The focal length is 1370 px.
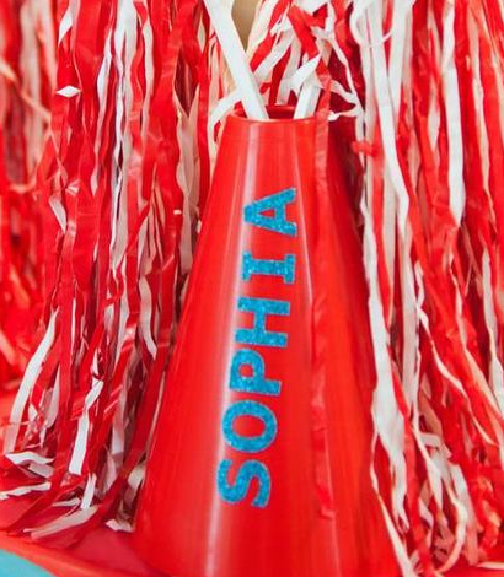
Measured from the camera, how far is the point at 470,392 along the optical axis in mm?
716

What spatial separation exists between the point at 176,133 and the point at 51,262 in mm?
116

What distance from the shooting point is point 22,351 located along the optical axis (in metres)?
0.99

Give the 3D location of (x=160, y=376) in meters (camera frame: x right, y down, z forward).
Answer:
(-0.05, 0.05, 0.76)

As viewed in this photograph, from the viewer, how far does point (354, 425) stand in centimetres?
69

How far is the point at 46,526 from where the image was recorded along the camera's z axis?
2.47 feet

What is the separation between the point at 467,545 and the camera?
0.71 m

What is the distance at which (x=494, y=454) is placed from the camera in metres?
0.73

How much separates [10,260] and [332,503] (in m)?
0.43

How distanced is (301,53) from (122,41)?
115 mm

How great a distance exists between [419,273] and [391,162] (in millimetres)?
60

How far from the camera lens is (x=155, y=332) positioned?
78cm

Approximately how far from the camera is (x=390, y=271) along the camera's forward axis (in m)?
0.70

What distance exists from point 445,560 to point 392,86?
24cm

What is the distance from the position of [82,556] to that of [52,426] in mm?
107

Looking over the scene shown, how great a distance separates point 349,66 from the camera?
70cm

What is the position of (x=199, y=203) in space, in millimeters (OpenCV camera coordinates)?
(-30, -49, 781)

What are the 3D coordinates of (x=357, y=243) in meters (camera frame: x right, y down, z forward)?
(0.05, -0.02, 0.70)
